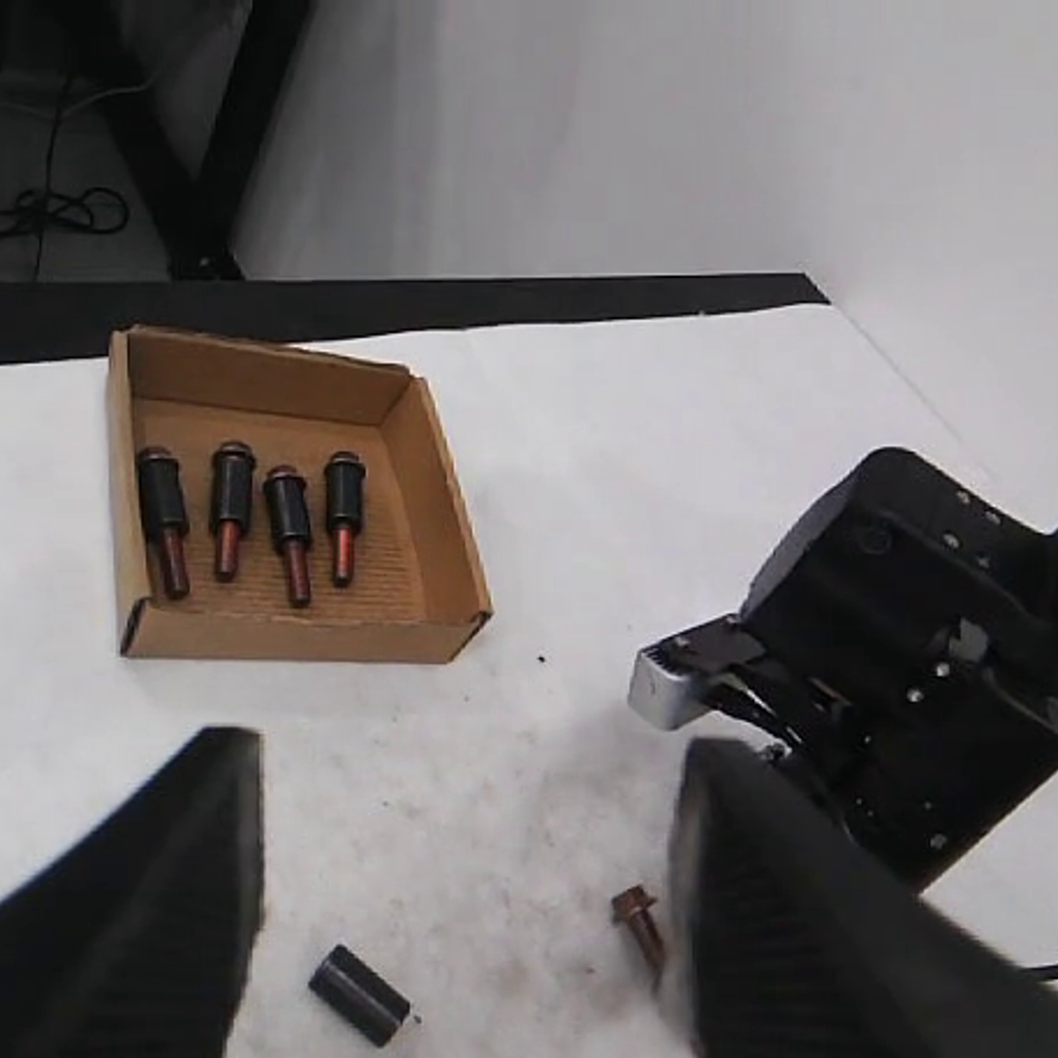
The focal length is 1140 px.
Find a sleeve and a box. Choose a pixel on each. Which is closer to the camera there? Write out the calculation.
Sleeve: pixel (359, 992), depth ≈ 39.5 cm
Box: pixel (299, 633), depth ≈ 46.9 cm
Compare the depths: 39.5 < 46.9
Closer: sleeve
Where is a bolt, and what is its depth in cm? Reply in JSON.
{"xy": [642, 922], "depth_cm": 46.8}
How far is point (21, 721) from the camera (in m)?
0.427
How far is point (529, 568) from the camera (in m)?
0.585
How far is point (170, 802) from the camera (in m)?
0.096
